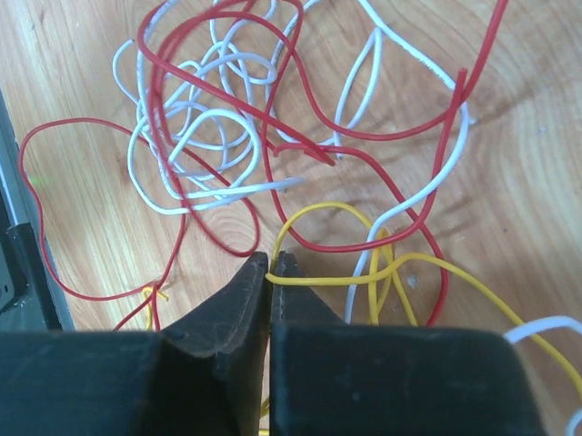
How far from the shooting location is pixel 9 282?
295 millimetres

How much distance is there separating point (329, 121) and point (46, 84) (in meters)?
0.22

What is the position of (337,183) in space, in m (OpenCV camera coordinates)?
(0.016, -0.012, 0.137)

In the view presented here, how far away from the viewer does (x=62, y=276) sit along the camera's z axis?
270 millimetres

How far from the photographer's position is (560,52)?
0.10m

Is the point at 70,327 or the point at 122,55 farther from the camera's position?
the point at 70,327

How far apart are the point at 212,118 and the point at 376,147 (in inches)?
2.97

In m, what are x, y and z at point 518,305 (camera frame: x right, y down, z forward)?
(0.063, 0.024, 0.109)

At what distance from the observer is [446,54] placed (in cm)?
11.3

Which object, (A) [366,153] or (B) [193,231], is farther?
(B) [193,231]

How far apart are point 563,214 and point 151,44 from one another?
0.597 ft

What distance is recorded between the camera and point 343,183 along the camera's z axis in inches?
5.36

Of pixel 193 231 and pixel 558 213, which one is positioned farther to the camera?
pixel 193 231

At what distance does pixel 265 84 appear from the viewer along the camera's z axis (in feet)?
0.49

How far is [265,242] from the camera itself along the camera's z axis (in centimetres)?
15.9

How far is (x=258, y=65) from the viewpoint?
152 millimetres

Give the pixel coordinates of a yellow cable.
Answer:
(339,280)

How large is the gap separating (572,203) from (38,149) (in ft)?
1.00
